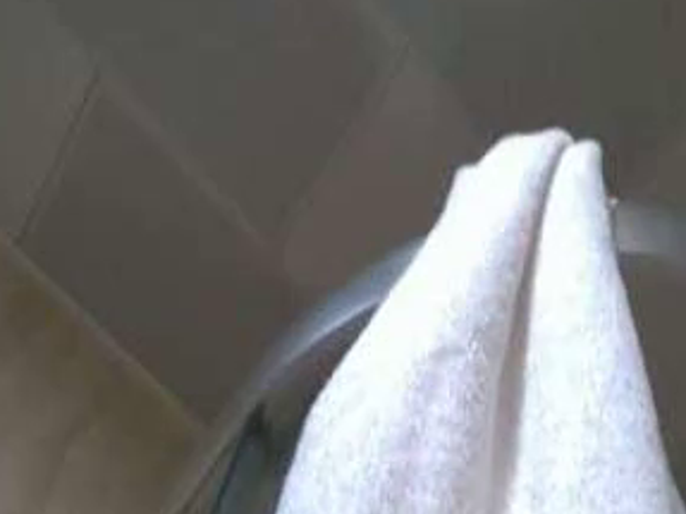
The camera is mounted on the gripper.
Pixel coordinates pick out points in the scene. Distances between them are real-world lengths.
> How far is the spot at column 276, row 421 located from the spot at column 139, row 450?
~18.9 inches
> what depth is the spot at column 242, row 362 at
~48.1 inches
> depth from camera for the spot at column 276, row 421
~31.3 inches
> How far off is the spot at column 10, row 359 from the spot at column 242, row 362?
~12.5 inches
